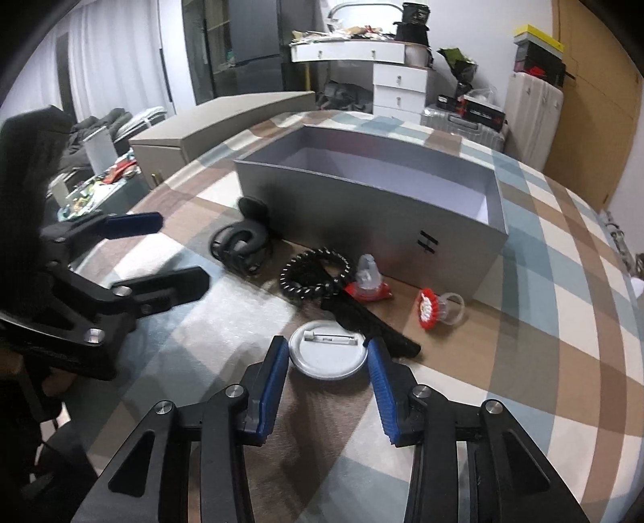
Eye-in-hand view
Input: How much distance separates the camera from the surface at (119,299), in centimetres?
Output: Depth: 7.3 cm.
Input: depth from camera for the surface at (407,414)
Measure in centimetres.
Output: Close to 6.7 cm.
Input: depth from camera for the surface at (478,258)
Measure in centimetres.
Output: 11.9 cm, roughly.
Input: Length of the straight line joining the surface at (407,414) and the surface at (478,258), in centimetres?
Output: 9.5 cm or so.
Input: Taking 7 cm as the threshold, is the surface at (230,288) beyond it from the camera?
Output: yes
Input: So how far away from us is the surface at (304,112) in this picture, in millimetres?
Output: Estimated at 447 mm.
